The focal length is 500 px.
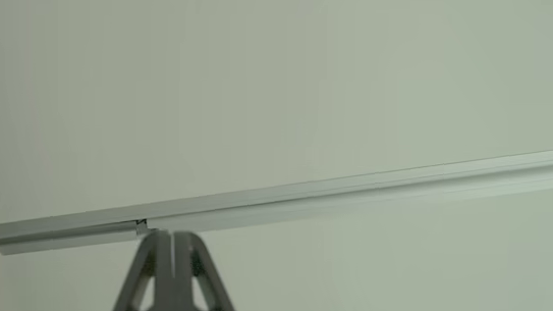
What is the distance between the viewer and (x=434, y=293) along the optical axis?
3.157 feet

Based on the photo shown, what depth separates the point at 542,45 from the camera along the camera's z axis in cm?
79.6

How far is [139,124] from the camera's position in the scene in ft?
2.302

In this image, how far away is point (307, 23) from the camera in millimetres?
706

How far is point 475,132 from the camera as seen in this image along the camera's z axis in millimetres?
838

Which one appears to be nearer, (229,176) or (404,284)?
(229,176)

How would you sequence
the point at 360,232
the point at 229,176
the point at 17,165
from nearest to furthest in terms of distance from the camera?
the point at 17,165 → the point at 229,176 → the point at 360,232

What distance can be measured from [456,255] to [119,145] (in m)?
0.622

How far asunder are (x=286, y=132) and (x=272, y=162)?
53 mm

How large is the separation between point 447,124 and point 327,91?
0.663ft

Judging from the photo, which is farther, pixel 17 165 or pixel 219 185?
pixel 219 185

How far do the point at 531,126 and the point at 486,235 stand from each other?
20.0 cm

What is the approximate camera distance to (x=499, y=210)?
3.002 feet

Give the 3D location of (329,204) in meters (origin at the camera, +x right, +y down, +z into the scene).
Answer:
(0.085, 0.082, 0.838)

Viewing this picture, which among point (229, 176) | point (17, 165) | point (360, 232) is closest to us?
point (17, 165)

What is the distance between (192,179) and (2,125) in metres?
0.288

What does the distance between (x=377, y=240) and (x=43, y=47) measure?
2.023 ft

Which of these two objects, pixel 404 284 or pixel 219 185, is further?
pixel 404 284

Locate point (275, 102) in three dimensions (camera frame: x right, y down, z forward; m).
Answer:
(-0.003, -0.075, 0.741)

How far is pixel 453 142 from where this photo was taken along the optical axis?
0.839m

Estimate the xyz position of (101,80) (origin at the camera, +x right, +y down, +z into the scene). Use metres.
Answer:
(-0.235, -0.103, 0.660)

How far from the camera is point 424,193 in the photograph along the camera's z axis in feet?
2.822

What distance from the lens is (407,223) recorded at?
88.8 centimetres
